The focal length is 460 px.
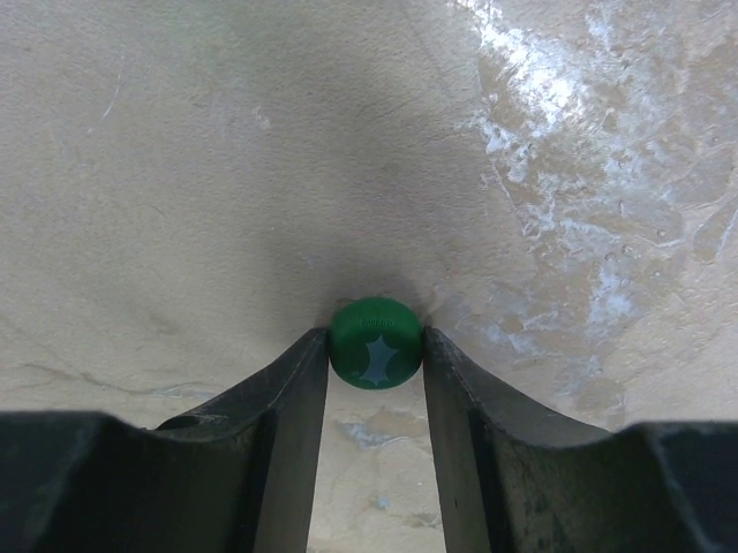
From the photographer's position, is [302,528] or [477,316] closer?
[302,528]

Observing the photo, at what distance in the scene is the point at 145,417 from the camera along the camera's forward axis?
6.67 inches

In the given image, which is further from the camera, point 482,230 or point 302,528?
point 482,230

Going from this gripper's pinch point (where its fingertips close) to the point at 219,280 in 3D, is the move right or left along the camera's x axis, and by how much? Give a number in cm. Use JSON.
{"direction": "left", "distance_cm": 4.7}

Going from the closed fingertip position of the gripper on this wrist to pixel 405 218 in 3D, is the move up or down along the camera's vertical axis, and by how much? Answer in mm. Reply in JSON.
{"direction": "up", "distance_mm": 36}

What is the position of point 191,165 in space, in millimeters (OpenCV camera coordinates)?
(-49, -31, 118)

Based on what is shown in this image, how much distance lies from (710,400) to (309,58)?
187 mm

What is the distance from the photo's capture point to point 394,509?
20.6cm

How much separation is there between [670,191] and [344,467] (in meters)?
0.154

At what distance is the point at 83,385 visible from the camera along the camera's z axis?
15.9 cm

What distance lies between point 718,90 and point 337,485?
0.622ft

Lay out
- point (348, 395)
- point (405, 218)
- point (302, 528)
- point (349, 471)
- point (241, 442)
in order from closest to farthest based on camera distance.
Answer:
point (241, 442), point (302, 528), point (405, 218), point (348, 395), point (349, 471)

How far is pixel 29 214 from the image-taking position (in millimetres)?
124

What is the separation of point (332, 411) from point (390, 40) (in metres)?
0.125

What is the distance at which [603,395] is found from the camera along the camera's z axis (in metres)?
0.170

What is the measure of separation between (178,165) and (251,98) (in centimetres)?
2.7

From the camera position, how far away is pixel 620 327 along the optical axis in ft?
0.500

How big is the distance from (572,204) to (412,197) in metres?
0.046

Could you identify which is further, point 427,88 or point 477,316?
point 477,316

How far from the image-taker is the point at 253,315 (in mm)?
145

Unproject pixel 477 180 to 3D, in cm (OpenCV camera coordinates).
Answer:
(2.7, -2.8, 12.3)

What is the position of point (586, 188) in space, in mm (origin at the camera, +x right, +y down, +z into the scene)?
(58, -26, 125)

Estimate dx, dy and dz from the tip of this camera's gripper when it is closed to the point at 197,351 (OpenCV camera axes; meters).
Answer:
(-0.060, 0.005, 0.003)

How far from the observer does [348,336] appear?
13.7 cm

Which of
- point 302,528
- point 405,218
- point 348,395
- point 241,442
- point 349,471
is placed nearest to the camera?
point 241,442

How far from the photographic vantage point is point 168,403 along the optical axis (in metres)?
0.165

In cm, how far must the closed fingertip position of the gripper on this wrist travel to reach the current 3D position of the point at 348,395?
3.0
